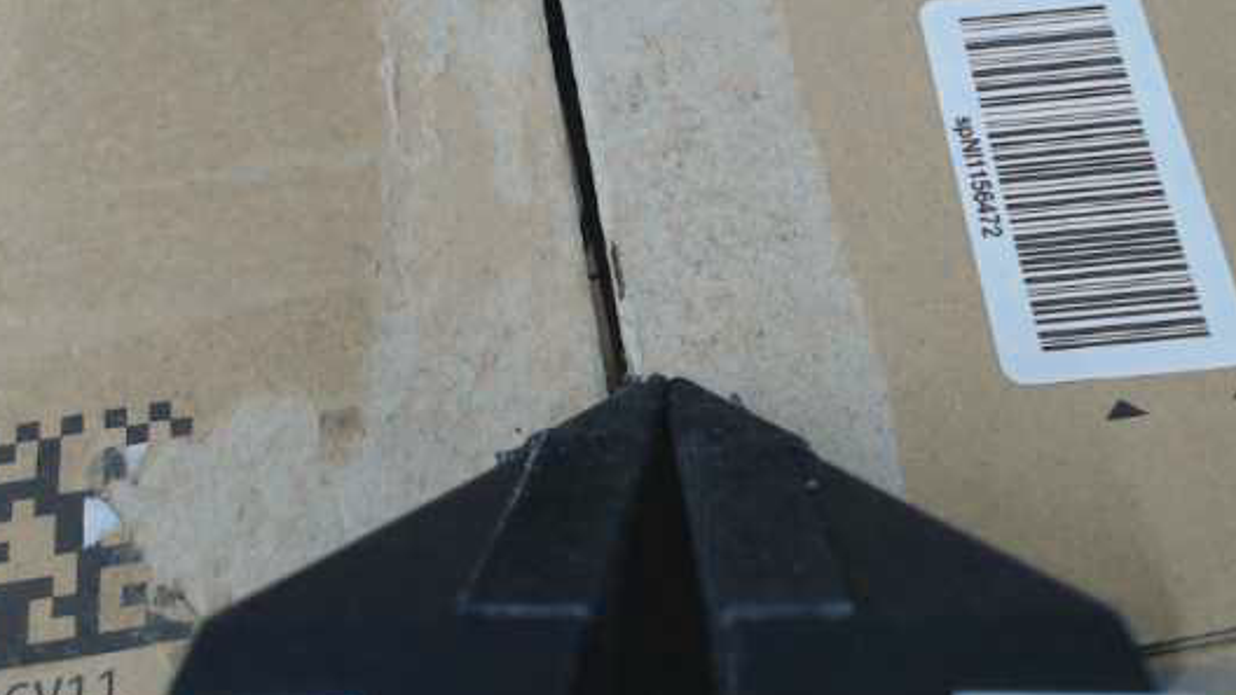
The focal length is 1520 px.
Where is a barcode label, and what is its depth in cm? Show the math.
Pixel: (1106, 277)
Edges: (966, 209), (1190, 158)
Apparent size = √((1190 - 966)² + (209 - 158)²) = 230 px
Physical size ≈ 2.8 cm
Depth = focal length · physical size / apparent size = 1520 · 2.8 / 230 = 18.5 cm
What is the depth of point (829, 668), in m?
0.090
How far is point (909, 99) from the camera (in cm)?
18.6
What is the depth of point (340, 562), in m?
0.108
